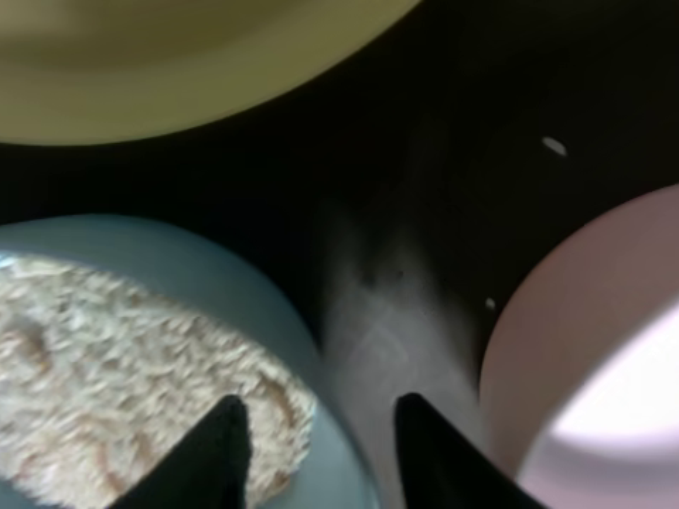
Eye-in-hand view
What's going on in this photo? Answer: Two dark gripper fingers reach in near a blue-grey bowl filled with pale flakes, with a yellow dish and a pink one close by on a dark surface.
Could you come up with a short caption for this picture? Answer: Pastel dishes on a dark surface
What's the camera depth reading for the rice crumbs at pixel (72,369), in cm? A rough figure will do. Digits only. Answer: 11
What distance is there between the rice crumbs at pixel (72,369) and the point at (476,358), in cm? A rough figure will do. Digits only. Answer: 10
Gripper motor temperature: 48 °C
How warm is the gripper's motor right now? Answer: 48 °C
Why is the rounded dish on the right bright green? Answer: It isn't green; it's pink.
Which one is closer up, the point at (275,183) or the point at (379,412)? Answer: point at (275,183)
